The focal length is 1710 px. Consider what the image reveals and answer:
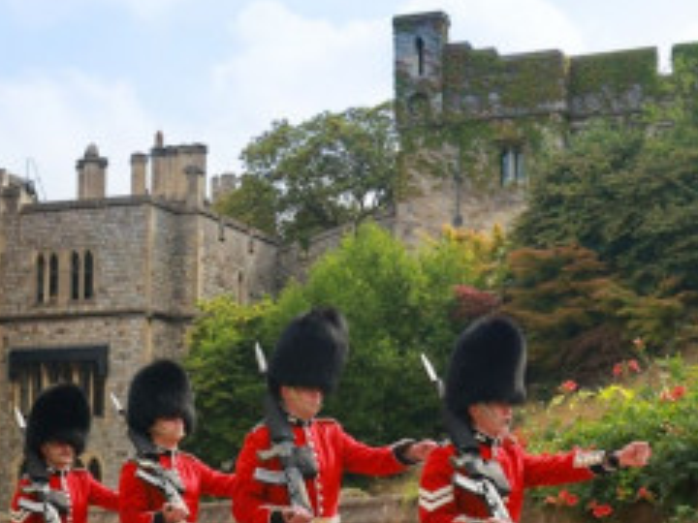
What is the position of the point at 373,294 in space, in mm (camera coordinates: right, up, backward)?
(724, -973, -49385)

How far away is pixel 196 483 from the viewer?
9751mm

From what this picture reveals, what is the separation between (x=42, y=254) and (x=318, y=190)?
1281 cm

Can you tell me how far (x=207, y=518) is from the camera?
18352mm

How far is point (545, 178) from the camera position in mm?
41871

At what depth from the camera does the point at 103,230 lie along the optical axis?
57.8 meters

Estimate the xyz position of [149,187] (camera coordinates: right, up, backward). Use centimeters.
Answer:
(-722, 268, -6277)

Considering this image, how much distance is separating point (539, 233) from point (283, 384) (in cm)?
3263

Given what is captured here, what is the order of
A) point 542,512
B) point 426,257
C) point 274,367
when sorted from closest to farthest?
point 274,367 → point 542,512 → point 426,257

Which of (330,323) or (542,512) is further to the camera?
(542,512)

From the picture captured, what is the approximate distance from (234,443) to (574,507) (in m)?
39.6

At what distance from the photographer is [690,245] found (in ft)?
122

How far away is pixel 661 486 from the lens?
11.5m

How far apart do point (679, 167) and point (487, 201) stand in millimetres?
22850

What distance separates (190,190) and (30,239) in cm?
595

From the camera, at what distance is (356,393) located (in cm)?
4680

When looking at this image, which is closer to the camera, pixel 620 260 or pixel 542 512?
pixel 542 512

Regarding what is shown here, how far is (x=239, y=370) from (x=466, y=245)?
812 centimetres

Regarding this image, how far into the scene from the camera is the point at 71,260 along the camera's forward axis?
57933 millimetres

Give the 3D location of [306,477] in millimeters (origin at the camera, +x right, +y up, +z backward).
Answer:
(-205, -1060, -8335)

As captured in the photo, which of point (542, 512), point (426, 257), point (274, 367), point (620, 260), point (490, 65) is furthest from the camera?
point (490, 65)

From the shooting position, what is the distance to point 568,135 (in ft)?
197
